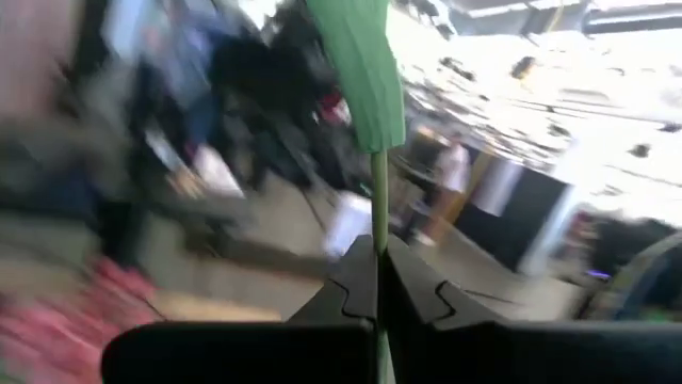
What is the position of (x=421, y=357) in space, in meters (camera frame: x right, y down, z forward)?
(0.014, 0.029, 0.062)

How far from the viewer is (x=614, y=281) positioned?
2.339m

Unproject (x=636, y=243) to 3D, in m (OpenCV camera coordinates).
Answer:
(2.015, 0.333, 2.359)

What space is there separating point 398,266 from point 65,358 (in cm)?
27.3

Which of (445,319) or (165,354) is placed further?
(445,319)

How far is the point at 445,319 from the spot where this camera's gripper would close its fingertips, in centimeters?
5.1

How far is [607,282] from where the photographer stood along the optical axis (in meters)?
2.423

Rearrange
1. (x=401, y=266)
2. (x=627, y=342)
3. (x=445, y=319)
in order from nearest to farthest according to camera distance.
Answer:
(x=627, y=342), (x=445, y=319), (x=401, y=266)

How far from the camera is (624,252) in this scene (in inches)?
95.54

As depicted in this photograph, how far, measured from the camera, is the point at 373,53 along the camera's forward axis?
0.288 ft

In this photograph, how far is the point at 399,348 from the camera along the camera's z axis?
0.255ft

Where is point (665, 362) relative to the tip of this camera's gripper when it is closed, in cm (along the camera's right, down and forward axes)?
(2.2, -0.2, -7.5)

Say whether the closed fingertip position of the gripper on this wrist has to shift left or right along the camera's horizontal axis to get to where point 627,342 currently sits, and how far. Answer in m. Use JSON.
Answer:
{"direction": "right", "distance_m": 0.017}

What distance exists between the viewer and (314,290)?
9.892 ft

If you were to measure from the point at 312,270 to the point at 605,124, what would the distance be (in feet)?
12.748

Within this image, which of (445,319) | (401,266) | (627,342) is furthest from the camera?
(401,266)

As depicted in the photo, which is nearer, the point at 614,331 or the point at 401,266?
the point at 614,331

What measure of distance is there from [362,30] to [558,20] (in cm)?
409.2

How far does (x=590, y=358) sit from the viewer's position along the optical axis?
34mm

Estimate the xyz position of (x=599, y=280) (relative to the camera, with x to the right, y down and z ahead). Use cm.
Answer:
(190.0, 63.3, 255.4)

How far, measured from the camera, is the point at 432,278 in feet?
0.244

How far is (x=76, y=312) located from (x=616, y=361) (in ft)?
1.142

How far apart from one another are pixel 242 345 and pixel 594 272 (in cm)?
326.4

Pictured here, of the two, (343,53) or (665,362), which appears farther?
(343,53)

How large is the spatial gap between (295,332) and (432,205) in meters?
5.300

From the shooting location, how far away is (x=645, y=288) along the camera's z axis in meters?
2.190
